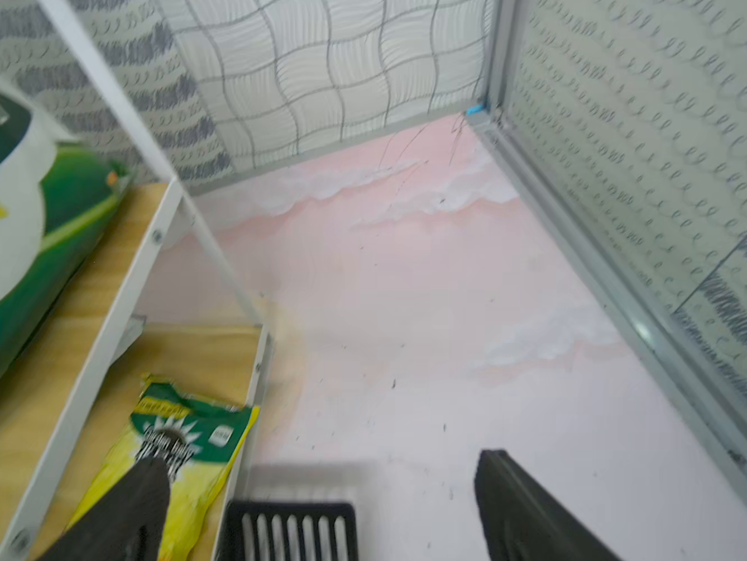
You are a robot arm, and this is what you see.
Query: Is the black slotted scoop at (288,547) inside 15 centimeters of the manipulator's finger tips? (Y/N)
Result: N.
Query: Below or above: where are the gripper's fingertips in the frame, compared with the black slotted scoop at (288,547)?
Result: Above.
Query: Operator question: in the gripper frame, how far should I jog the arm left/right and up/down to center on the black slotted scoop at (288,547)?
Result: Left by 2.3 centimeters and down by 20.6 centimeters.
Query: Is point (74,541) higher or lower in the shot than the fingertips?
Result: Lower.
